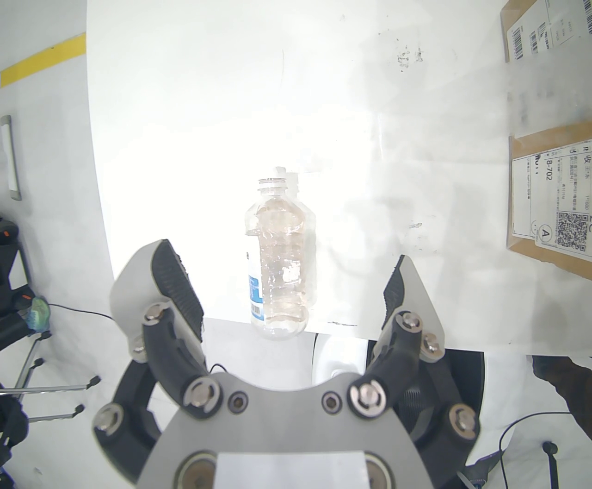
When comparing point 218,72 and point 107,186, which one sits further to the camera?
point 107,186

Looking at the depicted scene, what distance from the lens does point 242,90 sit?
9.52 inches

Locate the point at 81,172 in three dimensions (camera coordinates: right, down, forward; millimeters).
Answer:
(-1038, -373, 1049)

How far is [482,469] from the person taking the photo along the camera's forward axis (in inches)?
22.50

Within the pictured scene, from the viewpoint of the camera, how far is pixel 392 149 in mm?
226

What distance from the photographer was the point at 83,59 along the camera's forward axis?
0.920 meters

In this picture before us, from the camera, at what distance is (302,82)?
22.8 cm

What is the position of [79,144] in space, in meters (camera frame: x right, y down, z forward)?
(-1.031, -0.506, 1.018)

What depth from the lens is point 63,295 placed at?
1270mm

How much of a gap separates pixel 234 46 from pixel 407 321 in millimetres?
309

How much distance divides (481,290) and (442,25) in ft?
0.903

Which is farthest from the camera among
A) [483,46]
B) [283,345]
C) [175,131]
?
[283,345]

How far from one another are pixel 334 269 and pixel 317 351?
0.461 meters

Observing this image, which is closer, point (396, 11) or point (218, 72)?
point (396, 11)

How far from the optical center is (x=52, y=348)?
142.1 cm

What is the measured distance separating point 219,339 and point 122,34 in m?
1.161

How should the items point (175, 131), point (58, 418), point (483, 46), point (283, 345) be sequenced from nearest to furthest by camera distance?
point (483, 46), point (175, 131), point (283, 345), point (58, 418)

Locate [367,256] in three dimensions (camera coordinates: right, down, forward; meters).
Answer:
(0.094, 0.012, 0.257)

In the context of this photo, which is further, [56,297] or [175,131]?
[56,297]

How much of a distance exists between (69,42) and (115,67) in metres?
1.311

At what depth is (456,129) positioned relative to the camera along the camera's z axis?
20.9cm

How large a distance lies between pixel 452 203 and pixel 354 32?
20.0 centimetres

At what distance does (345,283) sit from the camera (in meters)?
0.270
